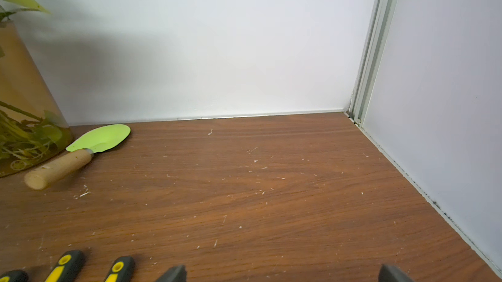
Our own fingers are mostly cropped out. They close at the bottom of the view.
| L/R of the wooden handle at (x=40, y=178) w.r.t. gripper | left |
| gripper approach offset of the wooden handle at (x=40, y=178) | 6 inches |
